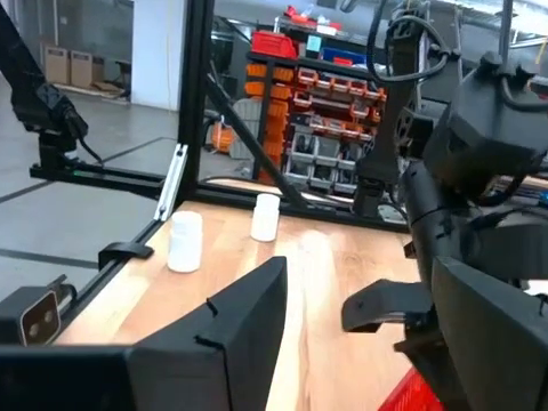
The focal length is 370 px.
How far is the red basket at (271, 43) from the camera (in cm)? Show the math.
True size ≈ 27.8 cm
Edges: (252, 40), (294, 48)
Size in pixels = sqrt((294 - 252)^2 + (48 - 40)^2) = 43 px
Distance from the camera = focal length * true size / size in pixels = 370 * 27.8 / 43 = 239.2 cm
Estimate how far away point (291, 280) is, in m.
0.51
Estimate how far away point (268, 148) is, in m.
2.69
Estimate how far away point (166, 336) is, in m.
0.06
